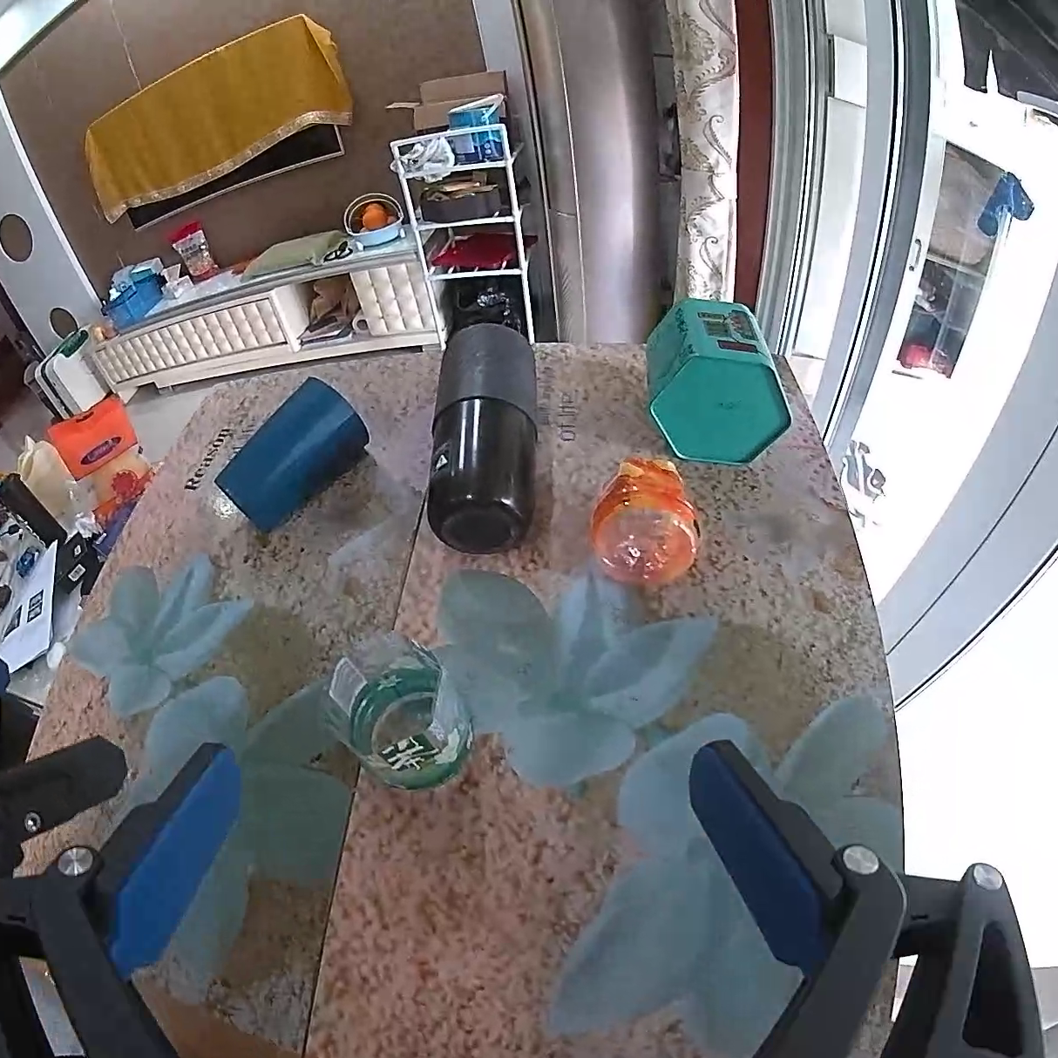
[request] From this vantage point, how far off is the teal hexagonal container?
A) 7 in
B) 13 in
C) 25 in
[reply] B
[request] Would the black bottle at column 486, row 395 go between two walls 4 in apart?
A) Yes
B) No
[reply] A
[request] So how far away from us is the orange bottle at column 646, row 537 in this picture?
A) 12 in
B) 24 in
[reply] A
